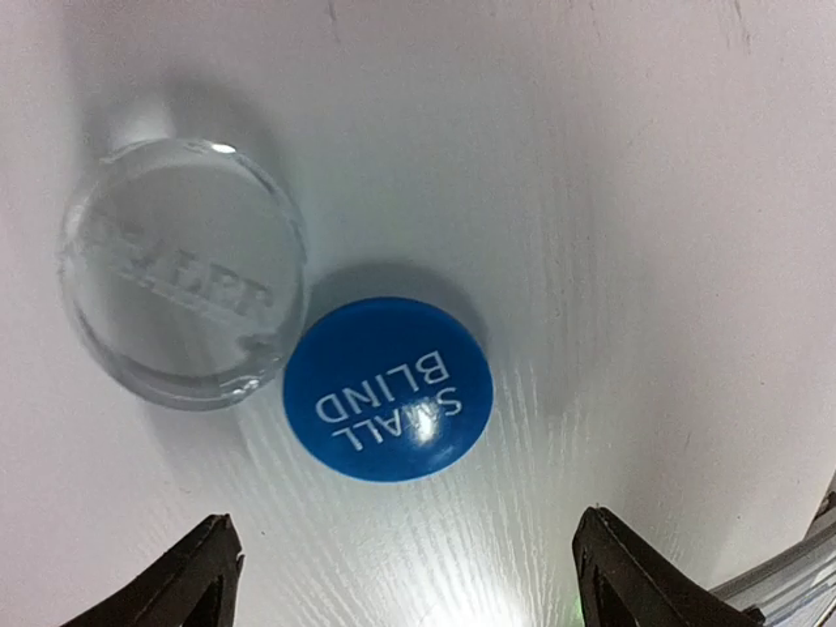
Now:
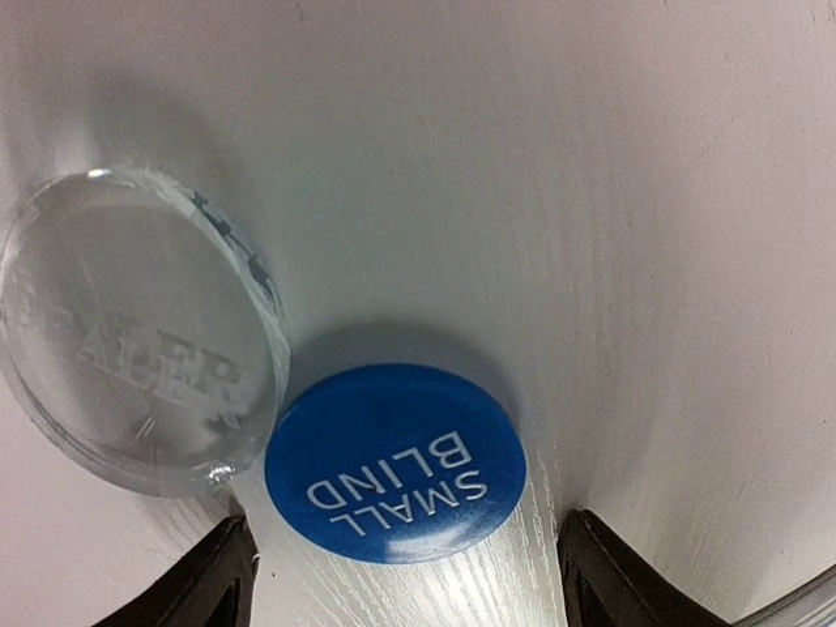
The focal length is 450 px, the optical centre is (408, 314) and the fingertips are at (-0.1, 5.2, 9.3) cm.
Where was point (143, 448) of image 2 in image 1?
[182, 368]
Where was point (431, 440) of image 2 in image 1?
[418, 358]
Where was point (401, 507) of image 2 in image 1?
[392, 421]
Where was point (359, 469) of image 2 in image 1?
[360, 384]
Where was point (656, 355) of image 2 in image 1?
[596, 303]
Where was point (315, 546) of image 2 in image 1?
[318, 464]
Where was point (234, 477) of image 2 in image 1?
[257, 391]
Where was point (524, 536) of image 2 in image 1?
[494, 463]
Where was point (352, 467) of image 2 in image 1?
[354, 382]
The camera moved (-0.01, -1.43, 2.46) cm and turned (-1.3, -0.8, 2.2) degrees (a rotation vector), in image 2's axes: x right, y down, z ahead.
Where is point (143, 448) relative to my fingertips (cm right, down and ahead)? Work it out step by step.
Match in image 1: (182, 368)
Lens distortion: too large to triangulate
Depth by eye ≈ 8.1 cm
Right of the camera ≈ -5.6 cm
Down from the camera ≈ 2.8 cm
From the fingertips = (right, down, depth) - fingertips = (-5.6, 2.8, 8.1) - (-0.1, 5.2, 9.3) = (-5.5, -2.4, -1.2) cm
Between the fingers? no
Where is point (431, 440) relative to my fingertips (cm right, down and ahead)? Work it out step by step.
Match in image 1: (418, 358)
Lens distortion: small
Without the rotation = (418, 358) rotated by (1.3, 0.8, -2.2) degrees = (426, 347)
Parallax in y = 347 - 440 = -93 px
Pixels from centre = 347 - 314 = 33 px
Depth = (focal length · move down - pixels from centre · move ahead) / parallax = (450 · (-1.43) - 33 · 2.46) / (-93) = (-643.5 - 81.18) / (-93) = -724.68 / (-93) = 7.8 cm
Right of the camera = (x - centre x) · depth / focal length = (431 - 408) · 7.8 / 450 = 0.4 cm
Down from the camera = (y - centre y) · depth / focal length = (440 - 314) · 7.8 / 450 = 2.2 cm
From the fingertips = (right, down, depth) - fingertips = (0.4, 2.2, 7.8) - (-0.1, 5.2, 9.3) = (0.5, -3.0, -1.5) cm
Between the fingers? no
